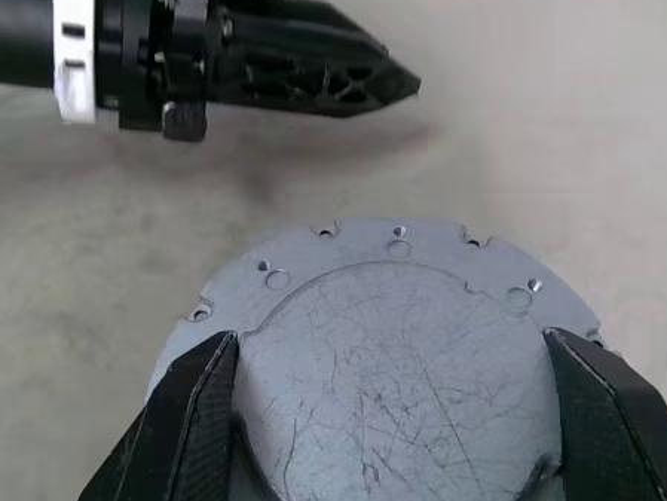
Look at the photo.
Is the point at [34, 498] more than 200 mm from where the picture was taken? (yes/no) no
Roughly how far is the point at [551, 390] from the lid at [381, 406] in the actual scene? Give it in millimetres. 29
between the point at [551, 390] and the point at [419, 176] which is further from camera point at [419, 176]
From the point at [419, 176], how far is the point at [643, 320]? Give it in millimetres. 93
